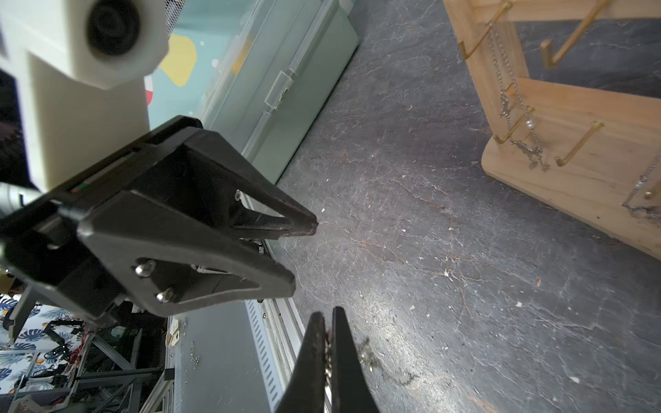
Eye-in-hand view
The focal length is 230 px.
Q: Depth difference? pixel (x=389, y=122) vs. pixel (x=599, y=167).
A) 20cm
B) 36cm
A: A
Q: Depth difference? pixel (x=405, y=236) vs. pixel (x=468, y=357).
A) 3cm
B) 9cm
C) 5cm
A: B
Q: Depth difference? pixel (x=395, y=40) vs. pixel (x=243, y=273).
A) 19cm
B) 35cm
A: B
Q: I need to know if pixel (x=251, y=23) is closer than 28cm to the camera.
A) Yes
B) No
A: B
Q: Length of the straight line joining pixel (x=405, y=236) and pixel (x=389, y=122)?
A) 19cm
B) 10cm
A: A
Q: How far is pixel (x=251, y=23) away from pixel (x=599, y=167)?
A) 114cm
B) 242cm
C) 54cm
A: C
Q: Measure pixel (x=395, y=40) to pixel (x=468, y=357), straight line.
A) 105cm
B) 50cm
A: B
